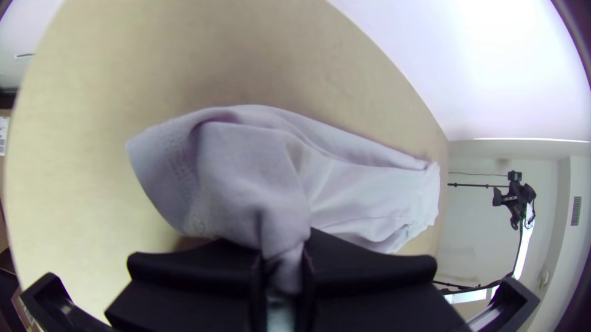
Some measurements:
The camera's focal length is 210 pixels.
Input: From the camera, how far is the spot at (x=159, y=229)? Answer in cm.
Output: 12.0
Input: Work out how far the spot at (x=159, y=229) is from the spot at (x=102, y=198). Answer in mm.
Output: 44
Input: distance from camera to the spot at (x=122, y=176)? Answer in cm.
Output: 10.5
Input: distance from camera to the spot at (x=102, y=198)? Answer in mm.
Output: 96
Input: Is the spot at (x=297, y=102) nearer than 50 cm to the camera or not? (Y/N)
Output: Y
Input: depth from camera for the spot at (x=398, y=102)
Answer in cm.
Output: 35.2
